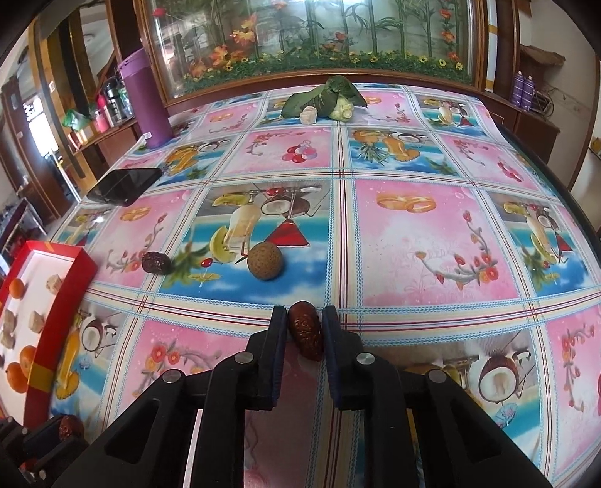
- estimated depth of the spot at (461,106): 32.9 centimeters
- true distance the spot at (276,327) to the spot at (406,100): 44.8 centimeters
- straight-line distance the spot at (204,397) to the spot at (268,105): 47.2 centimeters
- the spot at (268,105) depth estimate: 40.5 centimeters
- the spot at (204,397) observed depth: 6.2 centimeters
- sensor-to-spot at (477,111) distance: 32.1 centimeters
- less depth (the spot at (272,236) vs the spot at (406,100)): the spot at (272,236)
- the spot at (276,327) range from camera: 9.7 centimeters
